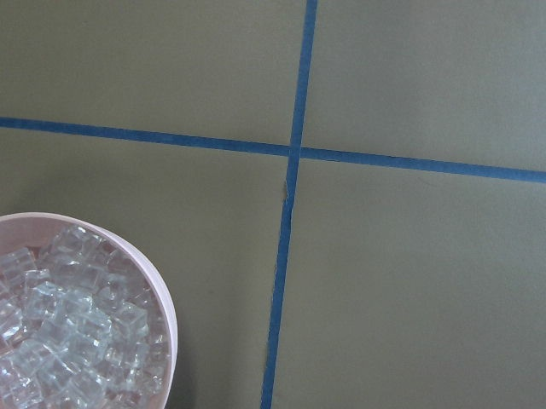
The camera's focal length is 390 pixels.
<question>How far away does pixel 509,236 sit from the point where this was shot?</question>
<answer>About 14.1 inches.</answer>
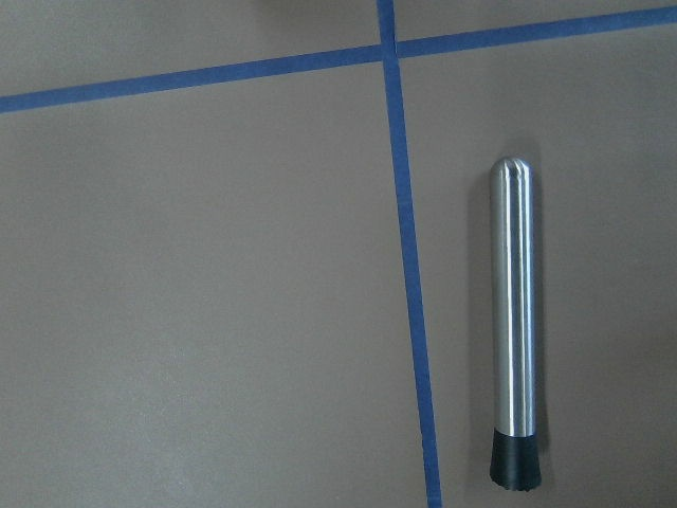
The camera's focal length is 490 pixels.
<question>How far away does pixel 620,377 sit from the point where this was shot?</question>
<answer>About 12.8 inches.</answer>
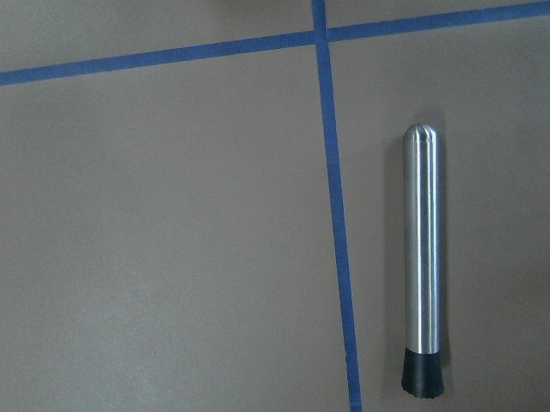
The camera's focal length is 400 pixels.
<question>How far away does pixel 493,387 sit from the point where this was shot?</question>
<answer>About 13.0 inches.</answer>
